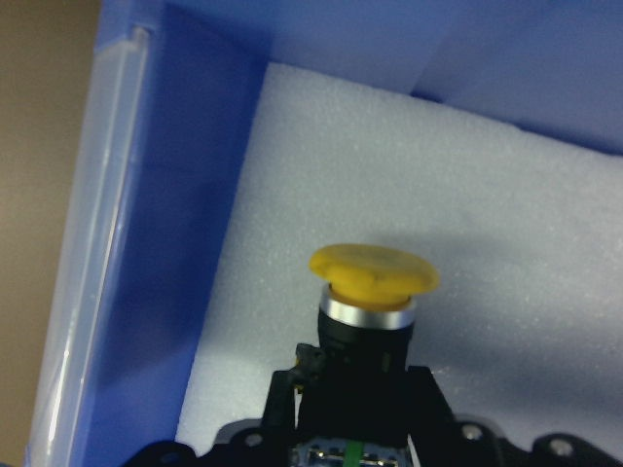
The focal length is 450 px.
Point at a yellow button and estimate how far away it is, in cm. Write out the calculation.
Pixel: (373, 277)
Opposite edges: (309, 265), (432, 290)
Size in pixels = √((432 - 309)² + (290 - 265)²) = 126 px
True size ≈ 3.8 cm
Distance = focal length × true size / size in pixels = 450 × 3.8 / 126 = 13.6 cm
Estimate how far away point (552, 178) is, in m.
0.153
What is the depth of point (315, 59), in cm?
13.9
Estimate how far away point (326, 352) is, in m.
0.141
